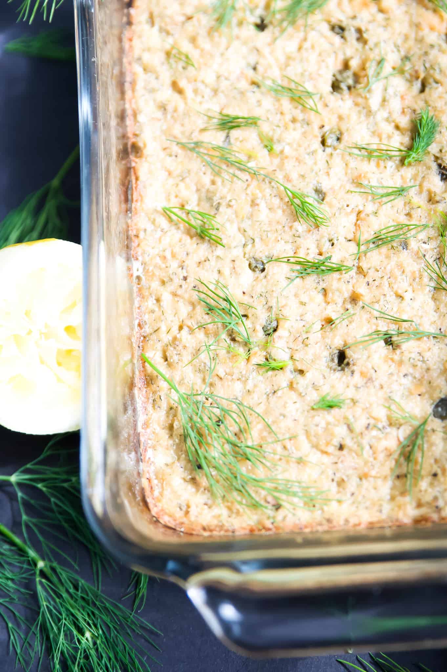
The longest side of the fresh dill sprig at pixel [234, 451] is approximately seven centimetres.
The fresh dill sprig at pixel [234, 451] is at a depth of twenty-seven centimetres.
